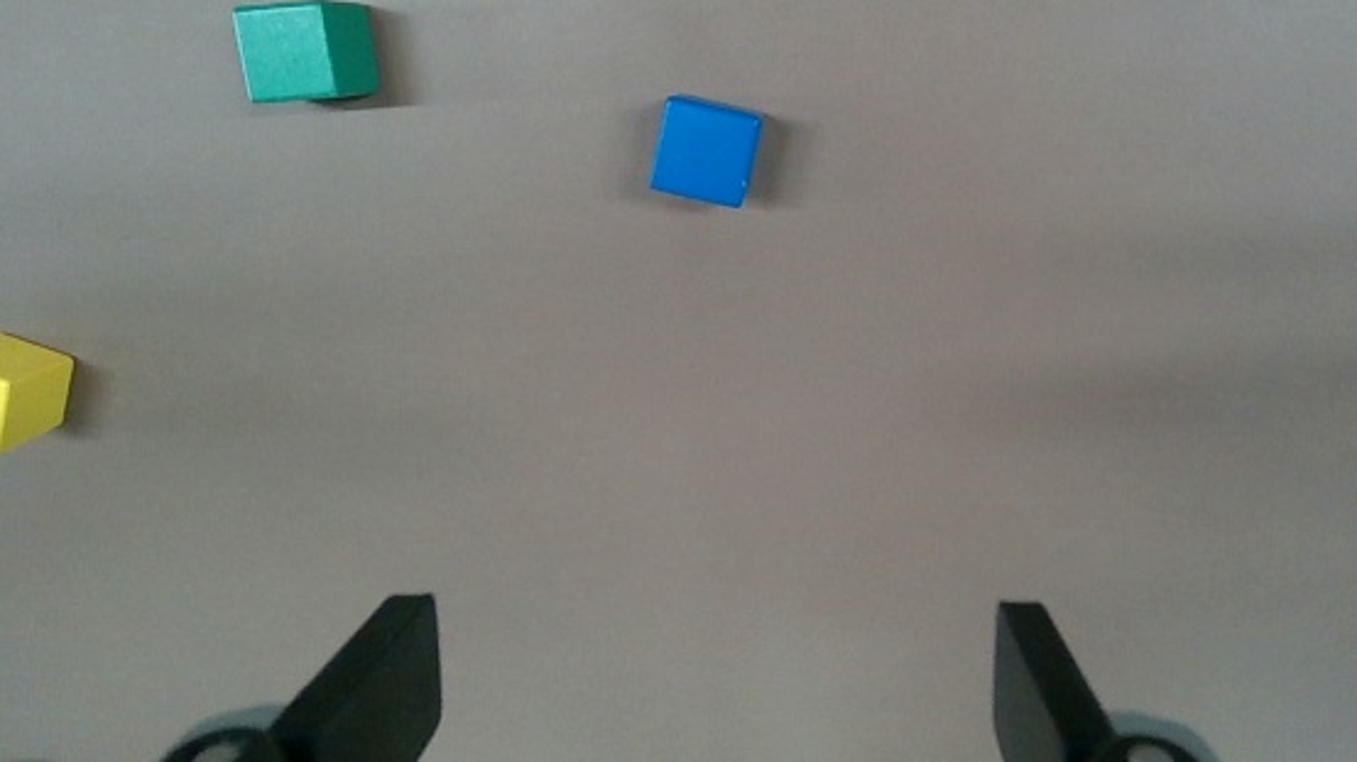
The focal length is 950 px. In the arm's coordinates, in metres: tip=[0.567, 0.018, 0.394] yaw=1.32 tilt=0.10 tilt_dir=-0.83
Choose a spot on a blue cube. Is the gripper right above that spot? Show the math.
Blue cube: pixel (709, 150)
Where the gripper would land: (802, 245)
Offset right in the image ≈ -0.047 m
Offset up in the image ≈ 0.058 m
Image right, in the arm's axes = (cos(yaw), sin(yaw)) = (cos(1.32), sin(1.32)) = (0.248, 0.969)
Image up, in the arm's axes = (-sin(yaw), cos(yaw)) = (-0.969, 0.248)
Move = offset right * image right + offset up * image up = -0.047 * (0.248, 0.969) + 0.058 * (-0.969, 0.248) = (-0.068, -0.031) m
Target = tip + move = (0.567, 0.018) + (-0.068, -0.031) = (0.499, -0.013) m
Length of the move = sqrt((-0.068)^2 + (-0.031)^2) = 0.075 m
Lined up (within 0.02 m)? 0.075 >= 0.02, so no
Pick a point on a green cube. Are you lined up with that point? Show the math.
Green cube: pixel (304, 52)
Where the gripper would land: (802, 245)
Offset right in the image ≈ -0.260 m
Offset up in the image ≈ 0.111 m
Image right, in the arm's axes = (cos(yaw), sin(yaw)) = (cos(1.32), sin(1.32)) = (0.248, 0.969)
Image up, in the arm's axes = (-sin(yaw), cos(yaw)) = (-0.969, 0.248)
Move = offset right * image right + offset up * image up = -0.260 * (0.248, 0.969) + 0.111 * (-0.969, 0.248) = (-0.172, -0.224) m
Target = tip + move = (0.567, 0.018) + (-0.172, -0.224) = (0.395, -0.206) m
Length of the move = sqrt((-0.172)^2 + (-0.224)^2) = 0.282 m
Lined up (within 0.02 m)? 0.282 >= 0.02, so no
